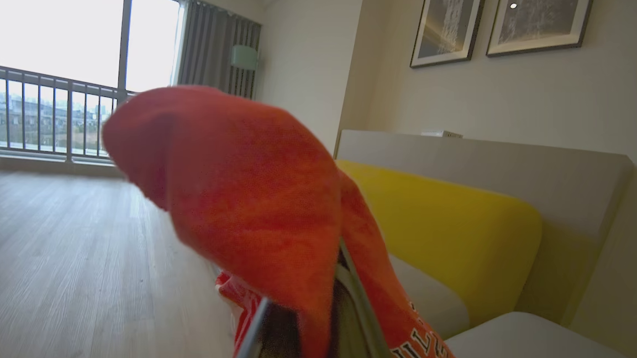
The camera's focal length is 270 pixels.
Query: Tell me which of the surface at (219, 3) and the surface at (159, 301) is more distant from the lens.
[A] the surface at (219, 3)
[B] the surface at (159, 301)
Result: [A]
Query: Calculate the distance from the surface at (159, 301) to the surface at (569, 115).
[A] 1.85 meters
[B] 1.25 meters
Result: [A]
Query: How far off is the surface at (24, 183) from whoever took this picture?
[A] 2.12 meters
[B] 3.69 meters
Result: [A]
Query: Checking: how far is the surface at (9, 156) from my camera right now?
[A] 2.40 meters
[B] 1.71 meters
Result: [A]
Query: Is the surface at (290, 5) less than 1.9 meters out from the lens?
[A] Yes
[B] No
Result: [B]
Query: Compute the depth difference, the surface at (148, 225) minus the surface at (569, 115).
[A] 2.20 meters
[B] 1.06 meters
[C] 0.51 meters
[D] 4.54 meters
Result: [C]
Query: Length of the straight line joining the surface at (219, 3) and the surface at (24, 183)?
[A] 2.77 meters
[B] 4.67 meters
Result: [A]
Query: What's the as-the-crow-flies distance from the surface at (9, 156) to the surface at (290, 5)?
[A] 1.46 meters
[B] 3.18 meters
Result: [B]
